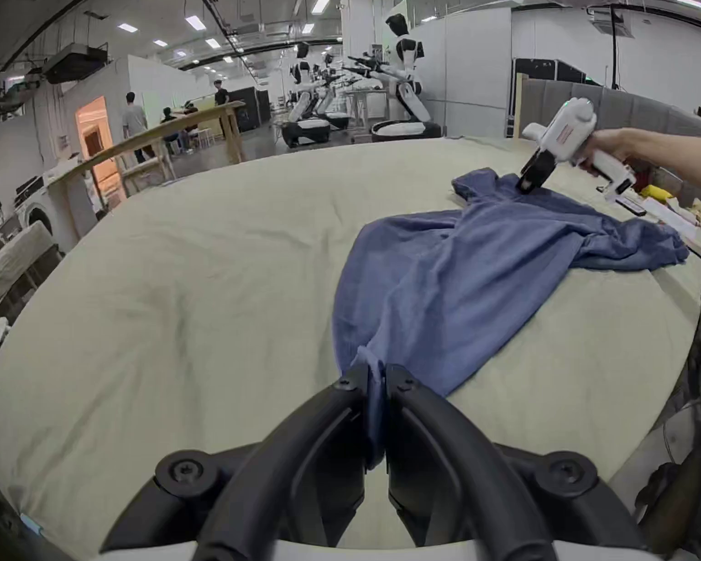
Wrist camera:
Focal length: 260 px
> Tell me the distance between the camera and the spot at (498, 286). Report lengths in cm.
23.3 centimeters
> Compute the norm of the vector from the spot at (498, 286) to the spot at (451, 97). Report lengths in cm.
350.5 centimeters
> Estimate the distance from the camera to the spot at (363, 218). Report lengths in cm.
41.0 centimeters
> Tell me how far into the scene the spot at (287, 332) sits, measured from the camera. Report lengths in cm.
24.0 centimeters
